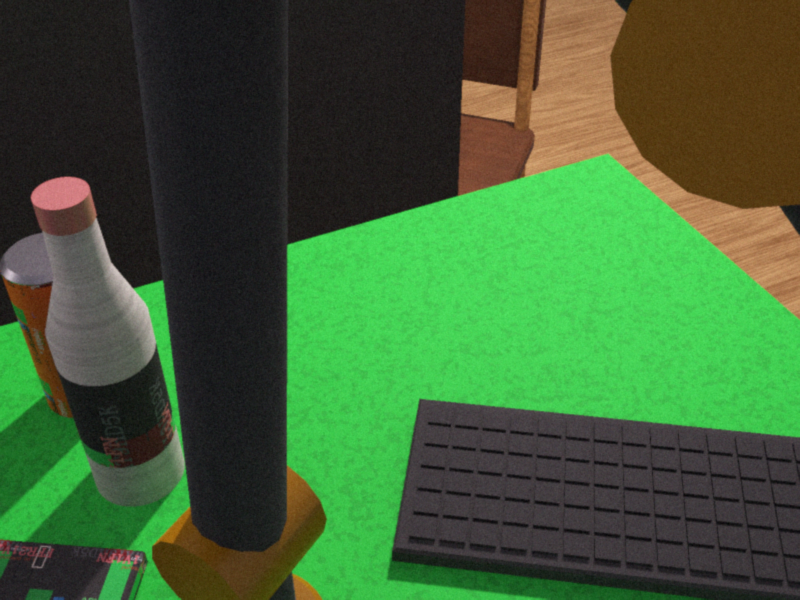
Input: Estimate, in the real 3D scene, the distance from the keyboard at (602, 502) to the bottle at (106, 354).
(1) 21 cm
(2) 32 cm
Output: (2)
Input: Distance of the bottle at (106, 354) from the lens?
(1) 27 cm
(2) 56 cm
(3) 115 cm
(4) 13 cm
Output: (2)
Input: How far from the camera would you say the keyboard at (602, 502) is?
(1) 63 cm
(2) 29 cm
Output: (1)
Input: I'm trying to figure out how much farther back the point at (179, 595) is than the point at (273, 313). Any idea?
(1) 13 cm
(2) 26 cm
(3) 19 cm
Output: (1)
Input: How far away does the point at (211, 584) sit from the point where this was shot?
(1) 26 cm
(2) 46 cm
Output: (2)
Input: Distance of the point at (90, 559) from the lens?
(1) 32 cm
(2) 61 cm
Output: (2)
